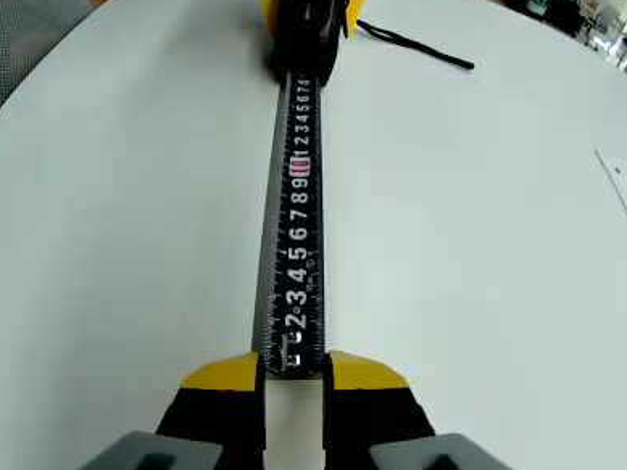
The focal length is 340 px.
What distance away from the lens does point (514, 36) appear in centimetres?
39.9

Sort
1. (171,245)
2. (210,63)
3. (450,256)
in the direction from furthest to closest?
(210,63), (450,256), (171,245)

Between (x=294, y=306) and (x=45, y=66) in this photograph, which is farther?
(x=45, y=66)

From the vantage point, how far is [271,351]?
0.13m

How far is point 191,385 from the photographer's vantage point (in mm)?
83

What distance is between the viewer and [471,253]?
0.592ft

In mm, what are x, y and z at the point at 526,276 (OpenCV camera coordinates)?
(129, 29, 178)

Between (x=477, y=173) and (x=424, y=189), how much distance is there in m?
0.05

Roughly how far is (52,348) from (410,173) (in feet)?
0.72

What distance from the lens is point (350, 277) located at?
6.42 inches

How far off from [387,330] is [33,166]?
9.13 inches

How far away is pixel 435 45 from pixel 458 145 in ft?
0.54

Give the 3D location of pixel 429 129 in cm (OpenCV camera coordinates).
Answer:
(8.6, -7.5, 23.0)

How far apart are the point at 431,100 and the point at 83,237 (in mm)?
264

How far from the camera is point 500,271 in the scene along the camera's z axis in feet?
0.58

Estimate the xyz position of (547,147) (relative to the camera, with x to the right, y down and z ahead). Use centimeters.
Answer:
(21.4, -7.2, 25.0)

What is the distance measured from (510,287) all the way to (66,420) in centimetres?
23.5

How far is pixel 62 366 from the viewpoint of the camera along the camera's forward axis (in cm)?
11.6

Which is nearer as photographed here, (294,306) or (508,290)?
(294,306)

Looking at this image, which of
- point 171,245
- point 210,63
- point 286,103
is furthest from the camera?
point 210,63

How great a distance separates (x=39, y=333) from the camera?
11.9cm

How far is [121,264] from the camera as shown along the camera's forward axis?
0.481 feet

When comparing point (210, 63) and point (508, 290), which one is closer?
point (508, 290)
